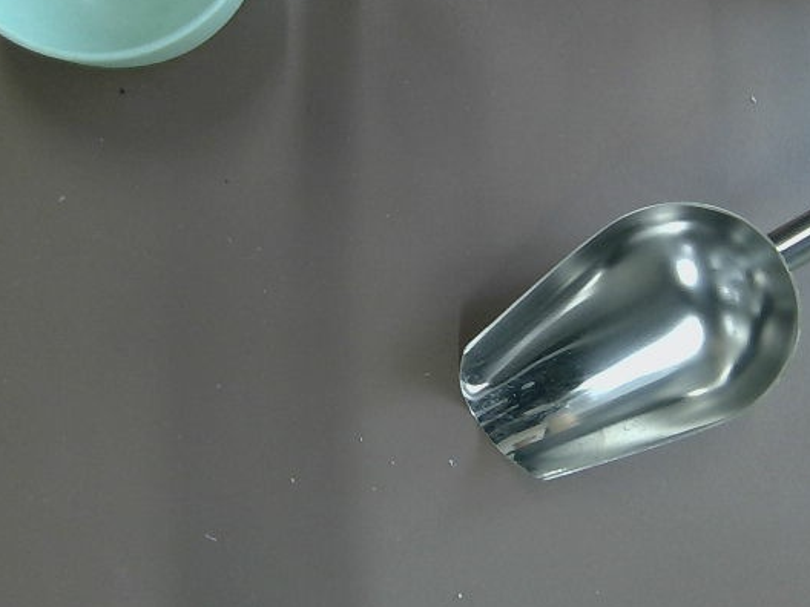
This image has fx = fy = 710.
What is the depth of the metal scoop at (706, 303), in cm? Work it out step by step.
Actual span ≈ 9.1 cm
Endpoints: (671, 205), (743, 407)
Span in the image = √((743 - 671)² + (407 - 205)²) = 214 px
Depth = focal length × actual span / span in the image = 710 × 9.1 / 214 = 30.2 cm
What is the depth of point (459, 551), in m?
0.336
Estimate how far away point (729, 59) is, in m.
0.339
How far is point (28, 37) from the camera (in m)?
0.285
